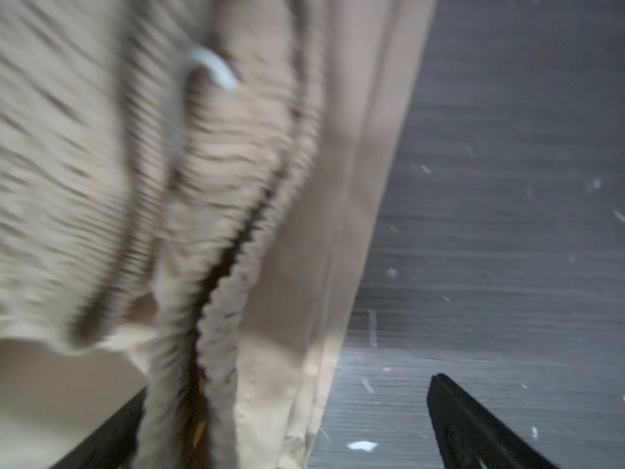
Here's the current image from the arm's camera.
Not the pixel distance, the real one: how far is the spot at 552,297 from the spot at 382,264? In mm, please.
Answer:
72 millimetres
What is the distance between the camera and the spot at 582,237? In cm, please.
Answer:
I'd estimate 10.7 centimetres.
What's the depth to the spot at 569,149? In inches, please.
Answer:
It's roughly 4.0 inches from the lens.
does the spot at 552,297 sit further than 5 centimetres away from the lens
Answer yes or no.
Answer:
Yes.
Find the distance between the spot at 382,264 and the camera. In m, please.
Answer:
The camera is 0.107 metres from the spot at 382,264.
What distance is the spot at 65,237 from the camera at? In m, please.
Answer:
0.068 metres from the camera.
